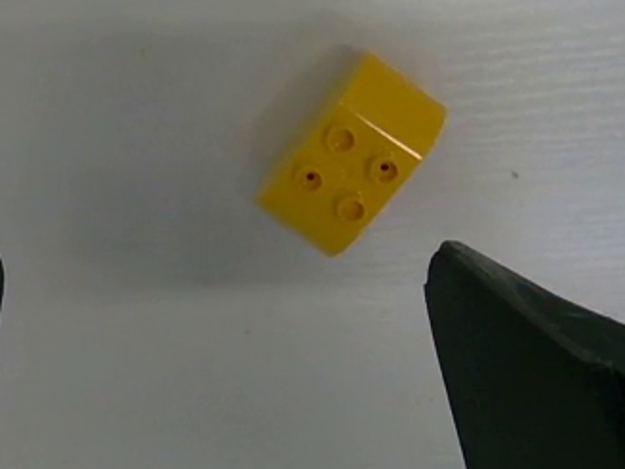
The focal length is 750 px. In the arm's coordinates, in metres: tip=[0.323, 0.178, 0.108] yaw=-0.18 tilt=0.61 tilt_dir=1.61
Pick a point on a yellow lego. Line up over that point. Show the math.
Yellow lego: pixel (376, 126)
Spot straight below the gripper: (266, 121)
Gap right in the picture ≈ 0.036 m
Gap up in the picture ≈ 0.009 m
Picture right, in the arm's axes = (cos(yaw), sin(yaw)) = (cos(-0.18), sin(-0.18)) = (0.984, -0.179)
Picture up, in the arm's axes = (-sin(yaw), cos(yaw)) = (0.179, 0.984)
Move = gap right × picture right + gap up × picture up = 0.036 × (0.984, -0.179) + 0.009 × (0.179, 0.984) = (0.037, 0.002) m
New position = tip + move = (0.323, 0.178) + (0.037, 0.002) = (0.360, 0.180) m
Distance to move = √(0.037² + 0.002²) = 0.037 m
Lined up before the move (within 0.02 m)? 0.037 ≥ 0.02, so no
